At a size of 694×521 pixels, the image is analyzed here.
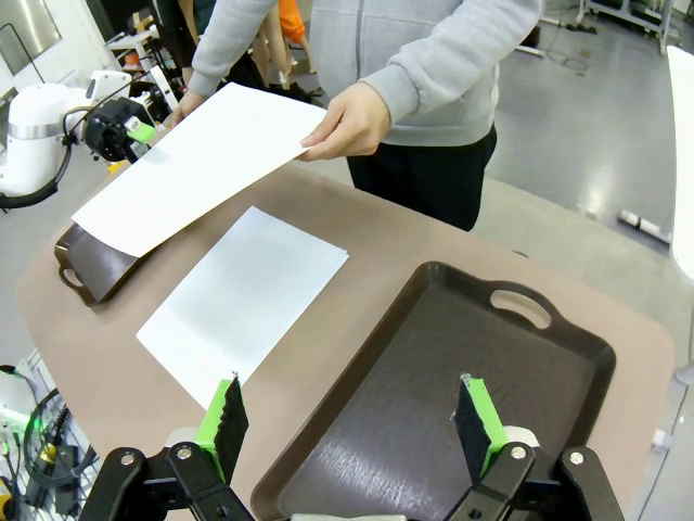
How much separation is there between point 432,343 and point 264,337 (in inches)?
8.83

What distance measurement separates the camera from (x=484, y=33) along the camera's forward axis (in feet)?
1.38

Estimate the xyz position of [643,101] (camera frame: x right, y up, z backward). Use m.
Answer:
(2.113, 1.218, -2.022)

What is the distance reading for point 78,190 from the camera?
2.47 meters

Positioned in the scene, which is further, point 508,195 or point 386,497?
point 508,195

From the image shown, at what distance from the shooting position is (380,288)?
53.3cm

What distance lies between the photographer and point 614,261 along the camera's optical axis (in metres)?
1.44

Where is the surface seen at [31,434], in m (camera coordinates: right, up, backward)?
(-0.819, -0.421, -0.696)

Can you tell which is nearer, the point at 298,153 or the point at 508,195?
the point at 298,153

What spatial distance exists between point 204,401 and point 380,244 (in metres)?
0.34

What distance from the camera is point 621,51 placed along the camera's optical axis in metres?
2.47

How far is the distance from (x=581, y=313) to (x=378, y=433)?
1.007 ft

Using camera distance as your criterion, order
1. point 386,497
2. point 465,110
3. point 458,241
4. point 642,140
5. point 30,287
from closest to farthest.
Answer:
point 386,497 → point 458,241 → point 465,110 → point 30,287 → point 642,140

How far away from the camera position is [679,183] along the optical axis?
1.824 ft

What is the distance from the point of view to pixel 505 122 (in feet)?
6.72

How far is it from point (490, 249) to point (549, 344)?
16.6 centimetres

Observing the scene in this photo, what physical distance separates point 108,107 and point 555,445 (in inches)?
27.76

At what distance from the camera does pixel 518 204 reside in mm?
1692

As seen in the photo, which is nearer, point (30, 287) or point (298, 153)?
point (298, 153)

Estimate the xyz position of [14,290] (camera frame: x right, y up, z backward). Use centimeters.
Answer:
(-234.2, -13.2, -200.0)

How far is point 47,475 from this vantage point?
0.60m

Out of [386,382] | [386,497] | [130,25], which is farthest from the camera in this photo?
[130,25]

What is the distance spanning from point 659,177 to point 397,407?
2.19 m
